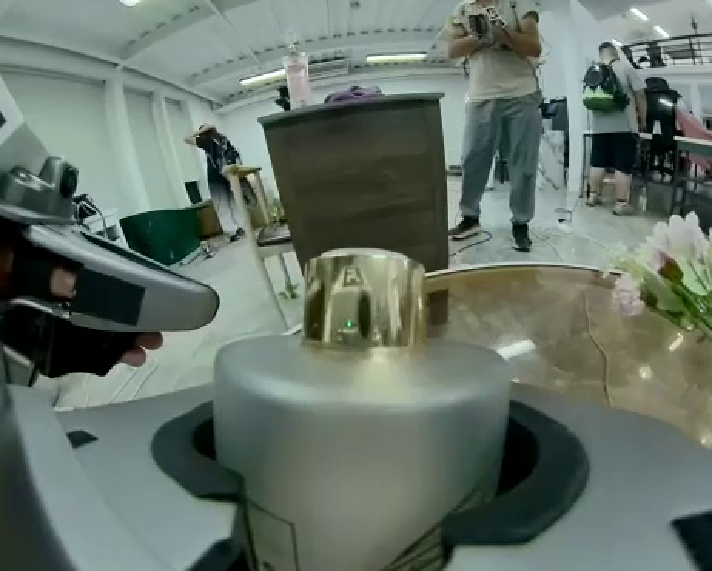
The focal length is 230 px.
Ranking pixel (395, 250) and pixel (224, 162) by depth, the farther comes out as pixel (224, 162).
In this image, pixel (412, 50) is behind pixel (489, 206) by roughly 0.91 m.
The z-distance from the camera to pixel (299, 207) is 0.58 m.
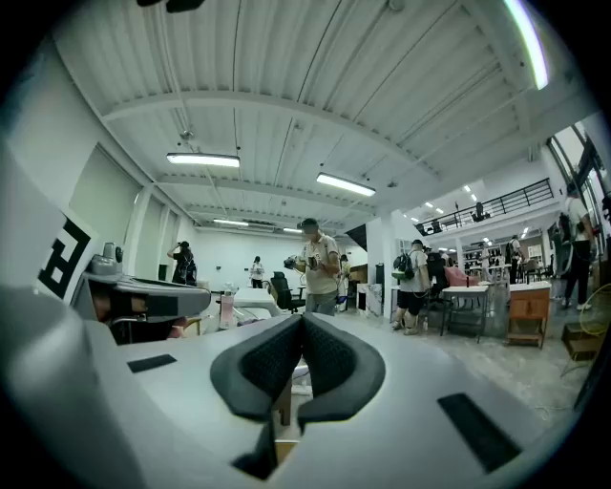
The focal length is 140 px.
Ranking pixel (376, 288) and pixel (175, 274) by depth, the farther comes out as pixel (376, 288).
In this image, pixel (195, 251) is behind pixel (326, 121) by roughly 3.20 m.
The z-distance from the camera to pixel (354, 315) is 3.11 m.
